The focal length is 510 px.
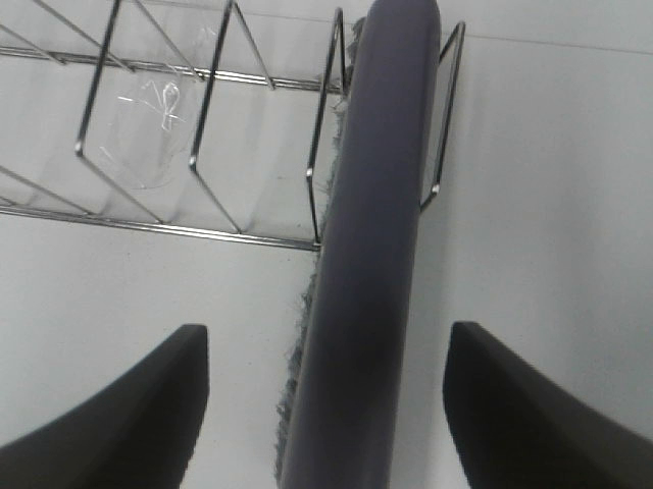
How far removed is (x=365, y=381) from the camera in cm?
16.7

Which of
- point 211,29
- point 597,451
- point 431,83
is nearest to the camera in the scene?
point 597,451

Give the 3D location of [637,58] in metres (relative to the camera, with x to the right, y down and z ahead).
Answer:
(0.170, -0.092, 0.282)

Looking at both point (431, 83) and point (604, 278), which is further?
point (604, 278)

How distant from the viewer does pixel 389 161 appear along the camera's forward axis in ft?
0.601

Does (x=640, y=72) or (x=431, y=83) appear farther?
(x=640, y=72)

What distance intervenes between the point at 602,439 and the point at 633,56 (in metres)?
0.275

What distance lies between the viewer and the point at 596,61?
28.2cm

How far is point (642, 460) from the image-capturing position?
6.8 cm

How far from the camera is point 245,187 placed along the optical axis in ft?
0.892

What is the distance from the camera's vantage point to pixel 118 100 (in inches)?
11.03

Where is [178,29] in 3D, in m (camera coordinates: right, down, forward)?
(-0.083, -0.110, 0.286)

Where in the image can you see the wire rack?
(184, 153)

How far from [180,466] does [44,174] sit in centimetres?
22.3

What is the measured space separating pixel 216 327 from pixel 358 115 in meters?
0.132

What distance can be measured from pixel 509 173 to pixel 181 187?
0.175 m

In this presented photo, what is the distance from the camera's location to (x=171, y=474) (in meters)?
0.095

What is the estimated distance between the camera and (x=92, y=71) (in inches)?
11.12
